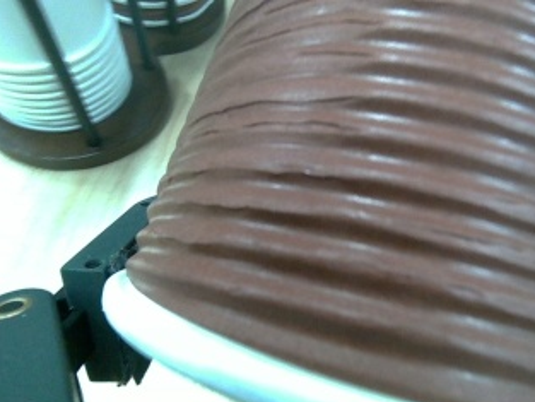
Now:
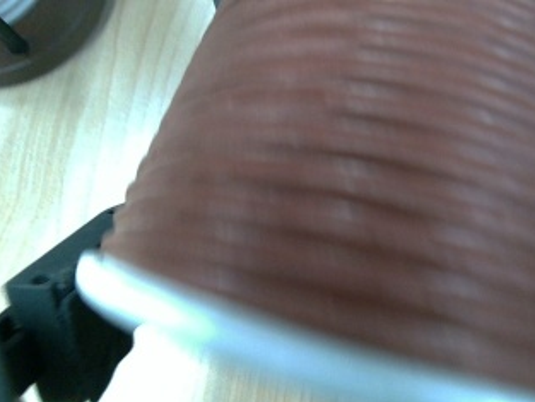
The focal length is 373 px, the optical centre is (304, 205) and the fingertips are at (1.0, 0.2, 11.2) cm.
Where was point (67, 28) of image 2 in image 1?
[132, 132]
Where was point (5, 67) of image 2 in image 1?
[79, 155]
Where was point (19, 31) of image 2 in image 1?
[98, 130]
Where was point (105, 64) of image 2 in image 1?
[155, 161]
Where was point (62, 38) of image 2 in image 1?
[127, 139]
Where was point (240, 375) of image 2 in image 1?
out of view
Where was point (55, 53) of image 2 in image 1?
[118, 150]
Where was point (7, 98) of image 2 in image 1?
[72, 178]
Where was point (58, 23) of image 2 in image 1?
[127, 128]
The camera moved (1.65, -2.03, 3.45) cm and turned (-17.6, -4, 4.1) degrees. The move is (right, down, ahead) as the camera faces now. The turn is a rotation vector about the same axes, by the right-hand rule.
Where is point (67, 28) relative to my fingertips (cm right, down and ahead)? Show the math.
Same point in image 1: (132, 132)
Lens distortion: small
Without the rotation = (132, 132) rotated by (17.6, 4, -4.1) degrees = (137, 19)
Shift in x = 137 - 67 = 70 px
Pixels from centre = 137 - 304 = -167 px
Depth = (focal length * move right - pixels from centre * move ahead) / shift = (373 * 1.65 - (-167) * 3.45) / 70 = (615.45 - (-576.15)) / 70 = 1191.6 / 70 = 17.0 cm
Right of the camera ≈ -10.9 cm
Down from the camera ≈ -8.2 cm
Offset = (right, down, depth) - fingertips = (-10.9, -8.2, 17.0) - (1.0, 0.2, 11.2) = (-11.9, -8.4, 5.8) cm
Between the fingers? no
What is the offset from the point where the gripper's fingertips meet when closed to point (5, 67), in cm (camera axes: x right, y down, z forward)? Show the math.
Same point in image 1: (79, 155)
Lens distortion: small
Without the rotation = (79, 155) rotated by (17.6, 4, -4.1) degrees = (89, 51)
Shift in x = 89 - 5 = 84 px
Pixels from centre = 89 - 304 = -215 px
Depth = (focal length * move right - pixels from centre * move ahead) / shift = (373 * 1.65 - (-215) * 3.45) / 84 = (615.45 - (-741.75)) / 84 = 1357.2 / 84 = 16.2 cm
Right of the camera ≈ -13.1 cm
Down from the camera ≈ -6.1 cm
Offset = (right, down, depth) - fingertips = (-13.1, -6.1, 16.2) - (1.0, 0.2, 11.2) = (-14.1, -6.3, 5.0) cm
Between the fingers? no
